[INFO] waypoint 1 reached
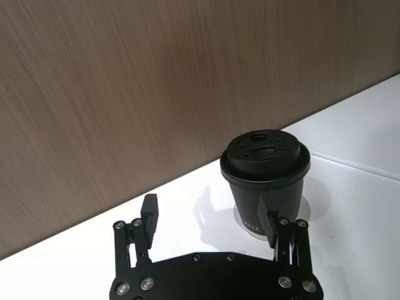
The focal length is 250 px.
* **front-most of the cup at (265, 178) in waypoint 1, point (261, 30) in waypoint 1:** The cup at (265, 178) in waypoint 1.
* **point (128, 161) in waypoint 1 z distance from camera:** 0.37 meters.
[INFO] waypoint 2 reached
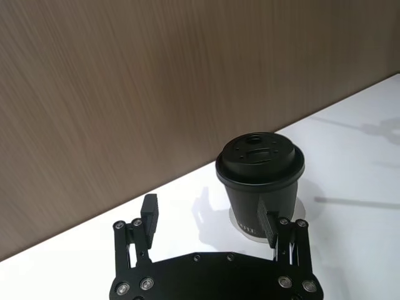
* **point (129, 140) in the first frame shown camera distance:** 0.36 meters.
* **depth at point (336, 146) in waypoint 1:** 0.38 meters.
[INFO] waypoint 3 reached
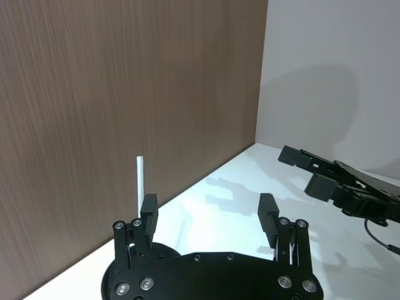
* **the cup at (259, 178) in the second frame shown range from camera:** 0.21 meters.
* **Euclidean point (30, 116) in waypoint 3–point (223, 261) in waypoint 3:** 0.28 meters.
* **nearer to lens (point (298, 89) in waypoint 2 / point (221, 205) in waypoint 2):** Point (221, 205) in waypoint 2.
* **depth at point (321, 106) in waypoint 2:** 0.53 meters.
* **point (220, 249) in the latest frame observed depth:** 0.40 meters.
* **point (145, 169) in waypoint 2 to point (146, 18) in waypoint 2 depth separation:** 0.08 meters.
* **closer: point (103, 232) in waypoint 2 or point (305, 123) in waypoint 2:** Point (103, 232) in waypoint 2.
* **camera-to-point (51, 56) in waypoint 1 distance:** 0.28 meters.
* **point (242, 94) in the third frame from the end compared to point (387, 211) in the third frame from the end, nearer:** Point (387, 211) in the third frame from the end.
